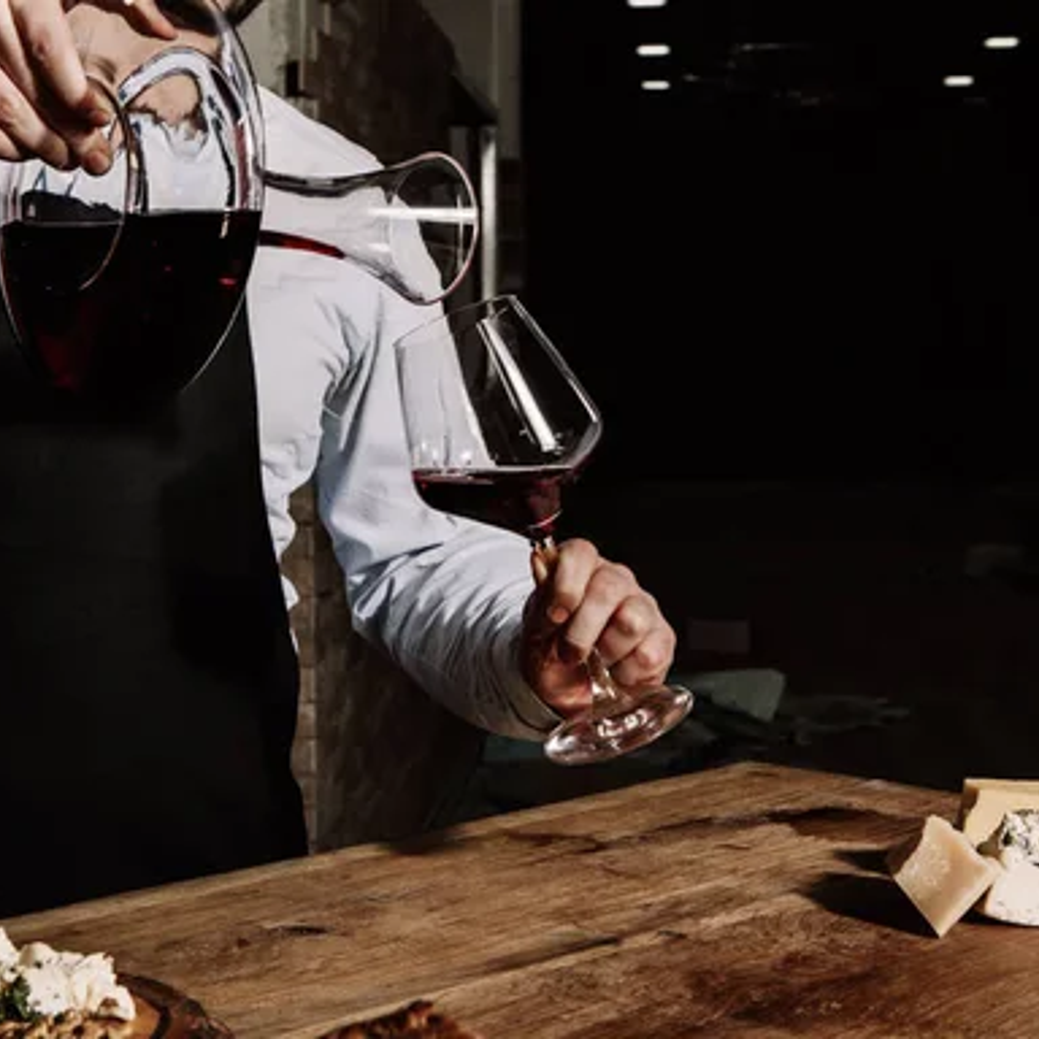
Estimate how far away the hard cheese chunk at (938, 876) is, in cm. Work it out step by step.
Opposite edges: (994, 859), (930, 930)
Physical span: about 6.4 cm
Span in the image = sqrt((994 - 930)^2 + (930 - 859)^2) = 96 px
Focal length: about 1990 px
Depth = focal length * physical span / span in the image = 1990 * 6.4 / 96 = 132.7 cm
